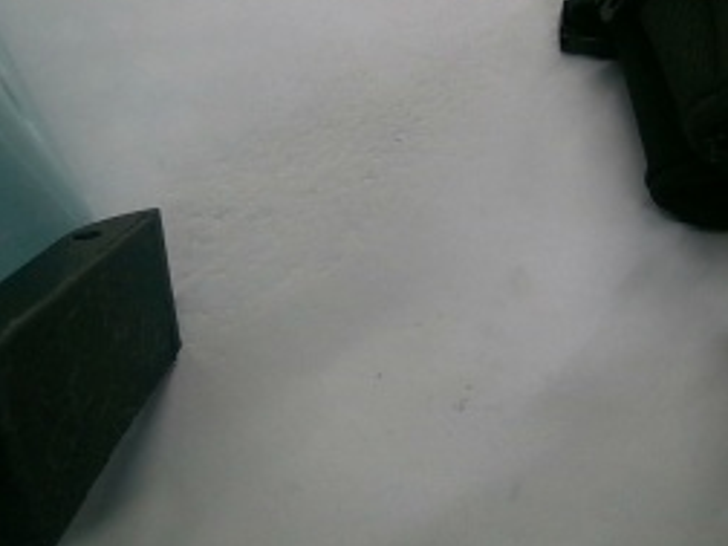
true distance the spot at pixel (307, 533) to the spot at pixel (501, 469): 2.9 cm
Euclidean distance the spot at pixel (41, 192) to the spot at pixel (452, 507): 7.2 cm
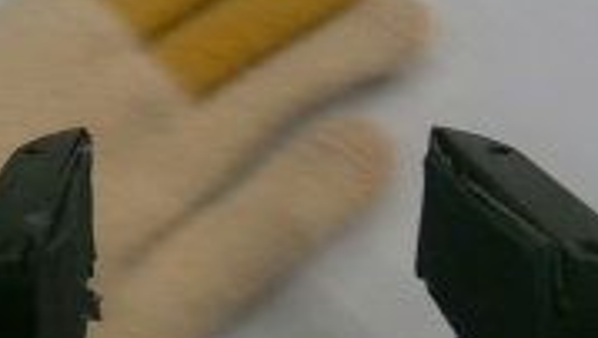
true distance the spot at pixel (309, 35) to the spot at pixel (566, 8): 6.7 cm
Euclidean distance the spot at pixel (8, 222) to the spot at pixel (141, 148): 7.8 cm
